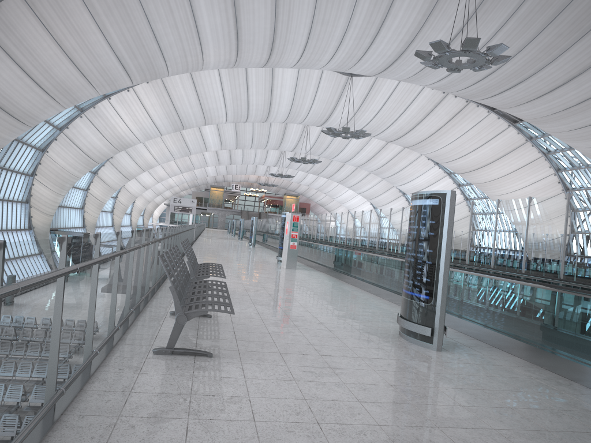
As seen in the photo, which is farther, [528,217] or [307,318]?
[528,217]

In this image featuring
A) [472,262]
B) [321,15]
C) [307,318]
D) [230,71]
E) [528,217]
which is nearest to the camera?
[307,318]

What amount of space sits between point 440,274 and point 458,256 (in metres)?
5.41

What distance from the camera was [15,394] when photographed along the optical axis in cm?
258

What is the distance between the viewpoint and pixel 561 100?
31303 millimetres

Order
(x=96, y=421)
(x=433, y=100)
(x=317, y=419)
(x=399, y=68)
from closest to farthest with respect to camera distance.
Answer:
(x=96, y=421)
(x=317, y=419)
(x=399, y=68)
(x=433, y=100)

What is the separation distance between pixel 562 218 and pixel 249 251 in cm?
1929

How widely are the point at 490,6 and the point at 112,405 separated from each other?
2755cm

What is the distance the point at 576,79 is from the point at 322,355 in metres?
30.3

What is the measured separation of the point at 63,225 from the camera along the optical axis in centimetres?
5293

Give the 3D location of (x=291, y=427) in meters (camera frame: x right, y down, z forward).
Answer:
(-0.02, 1.29, 3.21)

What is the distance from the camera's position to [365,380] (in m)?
4.44

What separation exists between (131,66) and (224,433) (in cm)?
2756

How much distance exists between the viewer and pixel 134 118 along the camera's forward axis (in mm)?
42617

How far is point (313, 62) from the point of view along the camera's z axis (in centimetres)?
3171

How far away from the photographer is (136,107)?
4160 cm

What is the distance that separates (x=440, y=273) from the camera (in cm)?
599

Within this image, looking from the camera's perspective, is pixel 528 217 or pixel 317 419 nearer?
pixel 317 419

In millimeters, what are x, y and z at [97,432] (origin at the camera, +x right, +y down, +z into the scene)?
(-1106, 1183, 2863)

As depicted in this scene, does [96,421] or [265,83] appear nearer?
[96,421]

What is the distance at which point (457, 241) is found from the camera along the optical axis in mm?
11187

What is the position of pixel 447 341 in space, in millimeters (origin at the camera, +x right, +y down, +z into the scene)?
(1960, 1551, 6597)

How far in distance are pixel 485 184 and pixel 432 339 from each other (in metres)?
49.6
